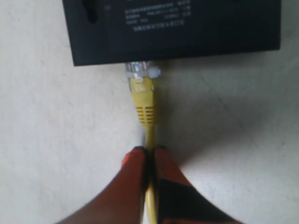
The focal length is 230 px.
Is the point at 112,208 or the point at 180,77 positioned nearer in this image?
the point at 112,208

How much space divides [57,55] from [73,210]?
96mm

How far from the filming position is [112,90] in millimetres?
122

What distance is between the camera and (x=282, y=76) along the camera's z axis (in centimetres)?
9.7

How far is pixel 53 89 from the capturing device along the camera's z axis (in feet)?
0.44

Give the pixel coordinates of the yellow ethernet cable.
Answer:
(145, 105)

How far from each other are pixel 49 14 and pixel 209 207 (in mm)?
121

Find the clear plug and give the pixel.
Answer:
(139, 70)

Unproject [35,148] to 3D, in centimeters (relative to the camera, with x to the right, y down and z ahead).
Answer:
(-7.1, 2.9, 14.6)

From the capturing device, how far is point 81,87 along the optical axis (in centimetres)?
12.7

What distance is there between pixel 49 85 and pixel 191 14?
0.09 meters

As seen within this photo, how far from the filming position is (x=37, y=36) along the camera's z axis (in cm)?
13.0

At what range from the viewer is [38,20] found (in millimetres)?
129

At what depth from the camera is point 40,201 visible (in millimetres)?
154

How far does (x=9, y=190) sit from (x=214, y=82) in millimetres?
155

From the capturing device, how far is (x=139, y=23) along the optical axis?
0.09 m

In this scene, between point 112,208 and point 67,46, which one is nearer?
point 112,208

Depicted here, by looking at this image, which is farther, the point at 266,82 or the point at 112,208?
the point at 266,82

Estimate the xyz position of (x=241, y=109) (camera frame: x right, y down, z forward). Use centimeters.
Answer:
(4.2, 0.4, 10.5)
